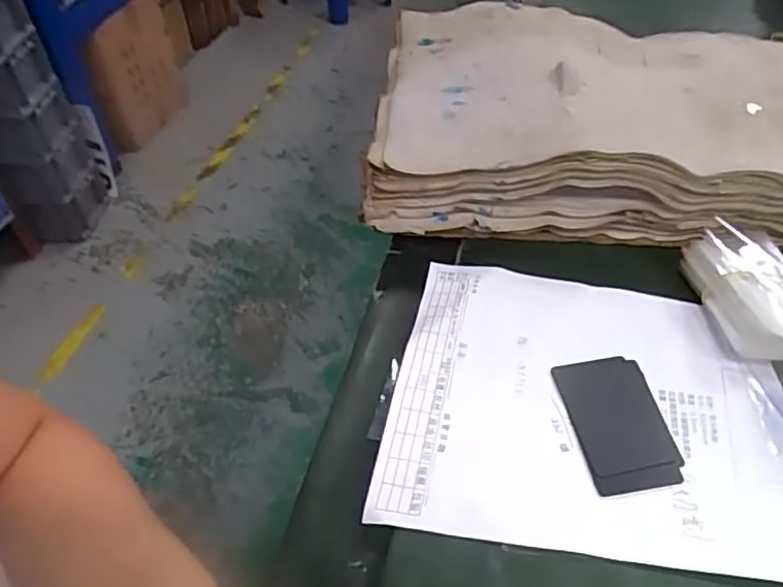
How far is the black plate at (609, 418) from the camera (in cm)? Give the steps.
Endpoints: (594, 360), (646, 490)
Physical size ≈ 8.8 cm
Size in the image = √((646 - 594)² + (490 - 360)²) = 140 px
Focal length ≈ 630 px
Distance = focal length · physical size / size in the image = 630 · 8.8 / 140 = 39.6 cm
